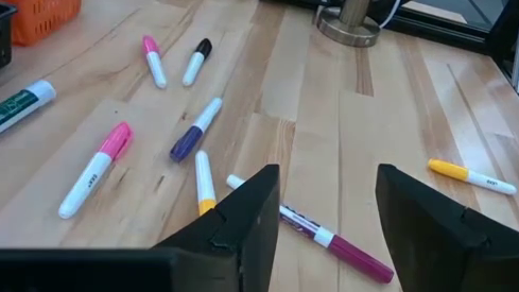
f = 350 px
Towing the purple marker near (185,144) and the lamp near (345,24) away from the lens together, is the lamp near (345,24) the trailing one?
no
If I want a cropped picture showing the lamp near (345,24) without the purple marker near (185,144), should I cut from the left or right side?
left
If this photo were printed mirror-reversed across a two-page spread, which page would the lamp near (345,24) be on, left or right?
left
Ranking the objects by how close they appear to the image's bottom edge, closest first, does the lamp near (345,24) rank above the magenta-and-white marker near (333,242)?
no
